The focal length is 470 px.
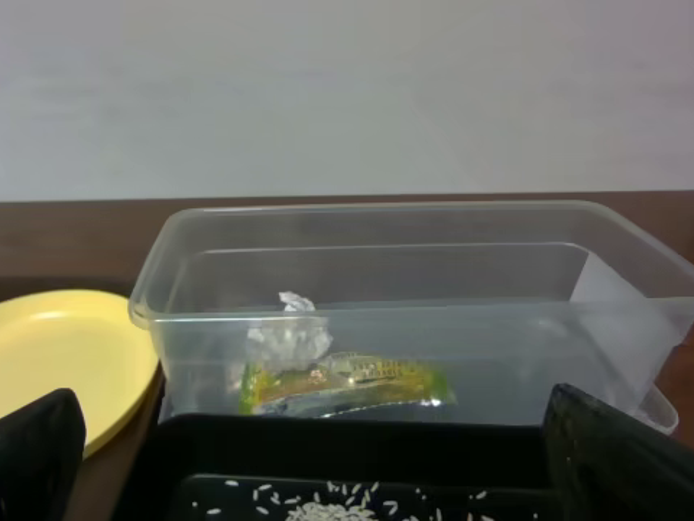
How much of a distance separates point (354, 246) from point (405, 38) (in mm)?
307

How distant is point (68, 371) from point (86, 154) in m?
0.35

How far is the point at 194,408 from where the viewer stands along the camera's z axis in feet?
0.96

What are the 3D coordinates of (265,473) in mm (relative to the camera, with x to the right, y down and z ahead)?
(-47, 121, 263)

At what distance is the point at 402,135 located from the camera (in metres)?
0.59

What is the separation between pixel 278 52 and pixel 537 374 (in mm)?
433

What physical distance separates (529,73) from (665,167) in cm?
24.1

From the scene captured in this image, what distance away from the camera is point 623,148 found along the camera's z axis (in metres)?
0.63

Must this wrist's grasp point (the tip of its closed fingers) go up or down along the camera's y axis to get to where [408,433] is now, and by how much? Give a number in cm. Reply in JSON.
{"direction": "down", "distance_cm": 5.7}

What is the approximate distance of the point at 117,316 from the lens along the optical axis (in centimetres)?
36.3

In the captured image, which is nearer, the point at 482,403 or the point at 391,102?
the point at 482,403

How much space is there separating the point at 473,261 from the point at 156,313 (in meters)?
0.24

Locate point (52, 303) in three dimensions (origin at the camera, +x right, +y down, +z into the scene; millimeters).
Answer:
(-245, 36, 368)

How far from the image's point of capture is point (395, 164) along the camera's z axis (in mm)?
614

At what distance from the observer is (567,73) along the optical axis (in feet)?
1.89

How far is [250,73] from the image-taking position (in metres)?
0.54

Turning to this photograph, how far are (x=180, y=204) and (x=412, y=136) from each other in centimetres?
31.0

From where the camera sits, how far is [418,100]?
0.57 meters

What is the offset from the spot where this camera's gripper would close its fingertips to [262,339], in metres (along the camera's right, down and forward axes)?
(-0.038, 0.009, 0.161)

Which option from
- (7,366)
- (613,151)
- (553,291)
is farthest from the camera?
(613,151)

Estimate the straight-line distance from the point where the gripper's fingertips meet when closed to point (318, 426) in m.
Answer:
0.17

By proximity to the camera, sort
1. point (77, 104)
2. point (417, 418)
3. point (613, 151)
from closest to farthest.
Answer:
point (417, 418) → point (77, 104) → point (613, 151)

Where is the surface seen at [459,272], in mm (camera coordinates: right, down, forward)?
(88, 10, 382)

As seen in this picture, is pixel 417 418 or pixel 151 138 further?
pixel 151 138

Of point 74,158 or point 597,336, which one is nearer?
point 597,336

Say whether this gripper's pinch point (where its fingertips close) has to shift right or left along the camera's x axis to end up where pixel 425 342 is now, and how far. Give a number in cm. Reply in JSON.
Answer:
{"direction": "right", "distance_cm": 5.2}

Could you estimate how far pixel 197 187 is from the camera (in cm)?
60.4
